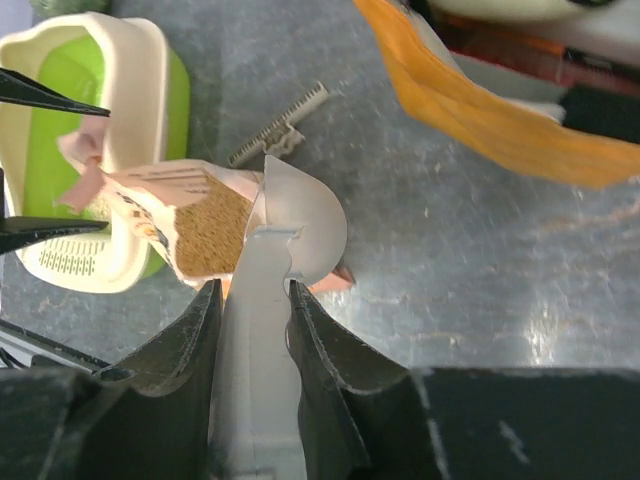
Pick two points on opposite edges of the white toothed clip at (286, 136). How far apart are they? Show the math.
Real span ≈ 4.0 cm
Opposite edges: (273, 121), (294, 146)
Apparent span = √((294 - 273)² + (146 - 121)²) = 33 px
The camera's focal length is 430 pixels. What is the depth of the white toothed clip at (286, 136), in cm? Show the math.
Distance from the camera = focal length × real span / apparent span = 430 × 4.0 / 33 = 52.1 cm
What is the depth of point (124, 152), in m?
0.49
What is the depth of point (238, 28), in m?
0.57
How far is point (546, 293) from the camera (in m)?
0.38
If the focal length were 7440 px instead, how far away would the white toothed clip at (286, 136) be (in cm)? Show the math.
Distance from the camera = focal length × real span / apparent span = 7440 × 4.0 / 33 = 901.8 cm
